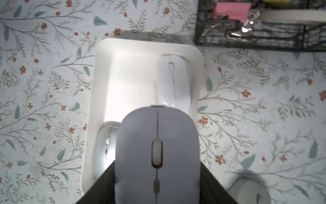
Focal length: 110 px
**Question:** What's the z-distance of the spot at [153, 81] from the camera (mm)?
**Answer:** 225mm

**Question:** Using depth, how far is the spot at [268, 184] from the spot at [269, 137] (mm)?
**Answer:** 82mm

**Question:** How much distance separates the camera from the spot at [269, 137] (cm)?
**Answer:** 21.1cm

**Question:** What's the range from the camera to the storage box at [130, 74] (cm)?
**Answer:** 23.0cm

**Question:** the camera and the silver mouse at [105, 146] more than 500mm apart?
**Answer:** no

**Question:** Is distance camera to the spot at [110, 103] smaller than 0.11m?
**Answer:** no

